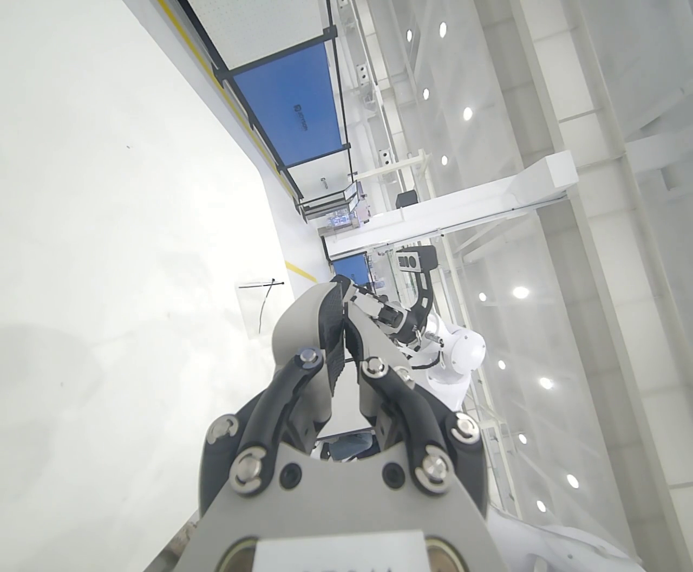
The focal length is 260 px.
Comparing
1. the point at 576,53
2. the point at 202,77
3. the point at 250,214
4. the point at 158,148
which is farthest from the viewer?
the point at 576,53

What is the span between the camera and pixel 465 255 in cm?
469.2

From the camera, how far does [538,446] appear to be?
12.529ft

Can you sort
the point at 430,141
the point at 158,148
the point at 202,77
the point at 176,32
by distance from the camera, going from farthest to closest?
1. the point at 430,141
2. the point at 202,77
3. the point at 176,32
4. the point at 158,148

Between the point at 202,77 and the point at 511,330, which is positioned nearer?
the point at 202,77

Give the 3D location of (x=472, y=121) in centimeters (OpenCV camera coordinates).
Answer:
(200.7, -278.8, 371.5)

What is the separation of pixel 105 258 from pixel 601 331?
4015 millimetres

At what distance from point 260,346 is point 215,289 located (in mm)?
129

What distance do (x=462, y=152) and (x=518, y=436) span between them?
4964 mm

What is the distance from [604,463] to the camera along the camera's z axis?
2.817m

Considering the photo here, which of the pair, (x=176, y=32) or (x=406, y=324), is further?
(x=176, y=32)

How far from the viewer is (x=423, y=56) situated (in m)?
4.380

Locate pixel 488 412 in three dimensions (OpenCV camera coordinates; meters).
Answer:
(2.783, 2.106, 4.645)

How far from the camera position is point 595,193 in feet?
8.048

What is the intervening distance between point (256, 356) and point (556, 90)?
3991mm

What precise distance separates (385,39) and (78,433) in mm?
7265

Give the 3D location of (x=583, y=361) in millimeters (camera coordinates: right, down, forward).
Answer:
(2960, 718, 2941)

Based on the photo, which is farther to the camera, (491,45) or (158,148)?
(491,45)

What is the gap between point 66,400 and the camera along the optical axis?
0.488 ft

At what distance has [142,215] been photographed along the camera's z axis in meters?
0.243

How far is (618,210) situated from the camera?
2386mm

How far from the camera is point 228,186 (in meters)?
0.447

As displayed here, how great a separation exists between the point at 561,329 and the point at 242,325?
4066mm
